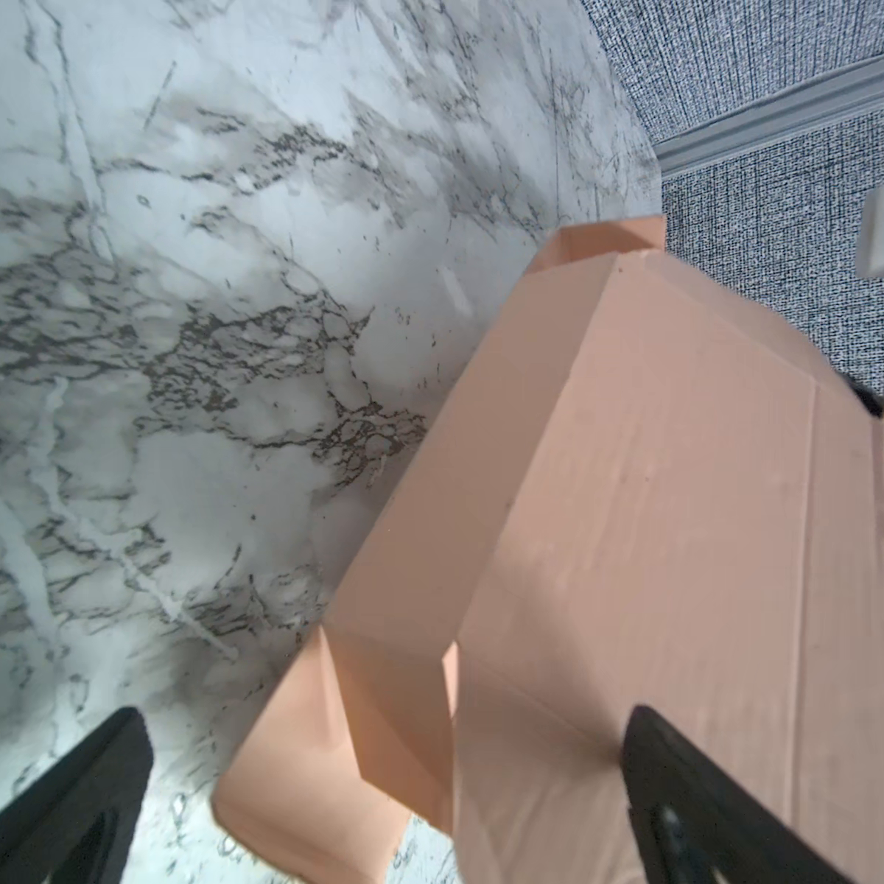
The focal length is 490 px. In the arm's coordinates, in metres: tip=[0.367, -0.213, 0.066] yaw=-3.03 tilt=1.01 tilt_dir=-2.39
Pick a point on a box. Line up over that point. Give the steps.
Box: pixel (685, 536)
Where the gripper would land: (208, 665)
Gap right in the image ≈ 0.066 m
Gap up in the image ≈ 0.032 m
Image right, in the arm's axes = (cos(yaw), sin(yaw)) = (cos(-3.03), sin(-3.03)) = (-0.994, -0.111)
Image up, in the arm's axes = (-sin(yaw), cos(yaw)) = (0.111, -0.994)
Move = gap right × image right + gap up × image up = 0.066 × (-0.994, -0.111) + 0.032 × (0.111, -0.994) = (-0.062, -0.039) m
New position = tip + move = (0.367, -0.213) + (-0.062, -0.039) = (0.305, -0.252) m
Length of the move = √((-0.062)² + (-0.039)²) = 0.073 m
Lined up before moving (within 0.02 m)? 0.073 ≥ 0.02, so no
